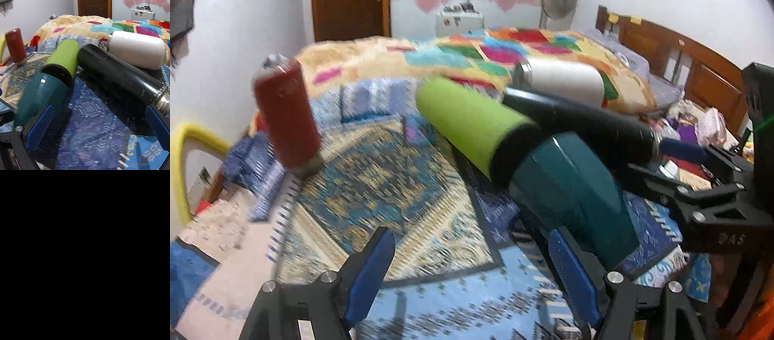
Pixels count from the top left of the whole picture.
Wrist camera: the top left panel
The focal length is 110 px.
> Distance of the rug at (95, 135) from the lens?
142 mm
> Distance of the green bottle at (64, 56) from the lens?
206 mm
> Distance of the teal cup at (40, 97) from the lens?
118 mm
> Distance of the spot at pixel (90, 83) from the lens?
225 mm
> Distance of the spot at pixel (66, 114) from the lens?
172 mm
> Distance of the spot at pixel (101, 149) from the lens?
125 mm
